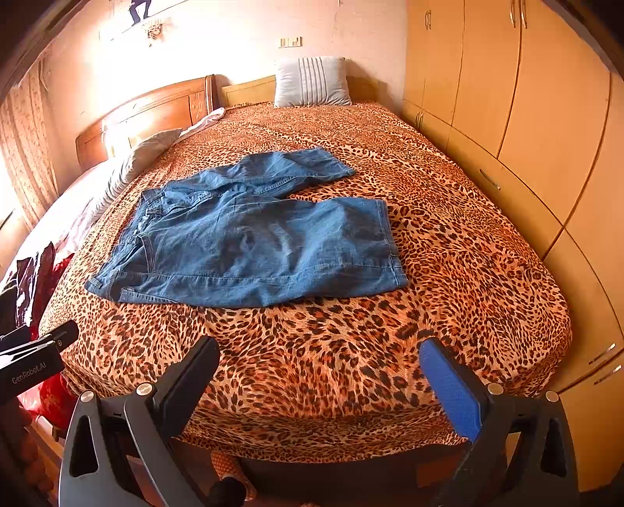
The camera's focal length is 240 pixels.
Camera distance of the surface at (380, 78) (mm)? 1421
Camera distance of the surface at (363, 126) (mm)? 898
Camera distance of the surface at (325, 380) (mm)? 258
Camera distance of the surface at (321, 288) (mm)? 321
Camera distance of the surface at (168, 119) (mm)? 1540
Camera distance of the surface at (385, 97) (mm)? 1531
